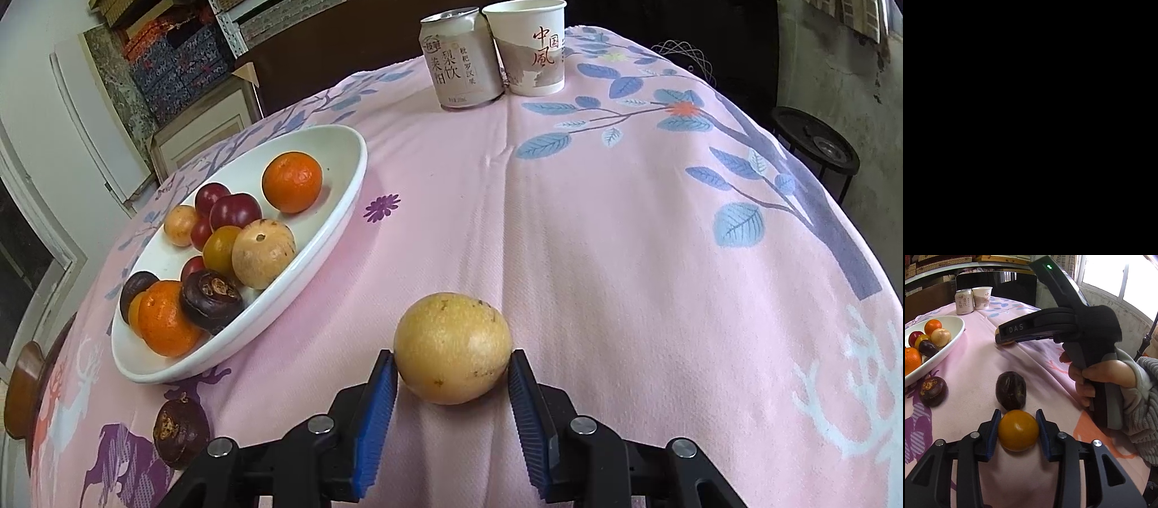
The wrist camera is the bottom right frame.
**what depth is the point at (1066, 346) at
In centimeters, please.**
I'd say 12.9 cm.

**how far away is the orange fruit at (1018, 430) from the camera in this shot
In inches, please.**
Approximately 3.6 in.

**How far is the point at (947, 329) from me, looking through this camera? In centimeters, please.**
Somewhere near 21.2 cm.

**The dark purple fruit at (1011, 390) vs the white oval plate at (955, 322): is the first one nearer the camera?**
yes

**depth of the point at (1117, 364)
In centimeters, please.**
The camera is 8.9 cm from the point at (1117, 364).

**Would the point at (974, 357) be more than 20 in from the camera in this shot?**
no

